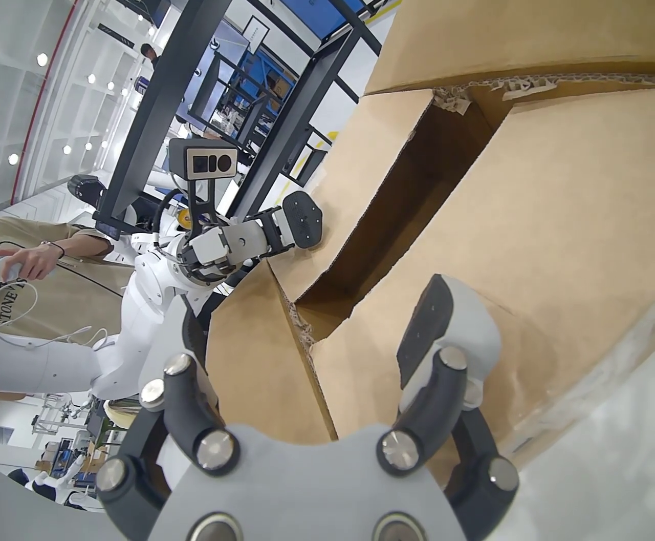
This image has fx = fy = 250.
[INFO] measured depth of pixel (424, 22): 19.7 cm
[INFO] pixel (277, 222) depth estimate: 27.0 cm
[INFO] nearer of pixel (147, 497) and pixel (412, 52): Pixel (147, 497)
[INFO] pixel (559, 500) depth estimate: 15.8 cm
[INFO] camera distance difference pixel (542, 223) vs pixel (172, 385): 3.3 cm
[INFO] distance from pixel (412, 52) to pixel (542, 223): 20.6 cm
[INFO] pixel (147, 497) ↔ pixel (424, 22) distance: 33.8 cm
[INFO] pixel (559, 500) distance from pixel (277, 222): 33.5 cm
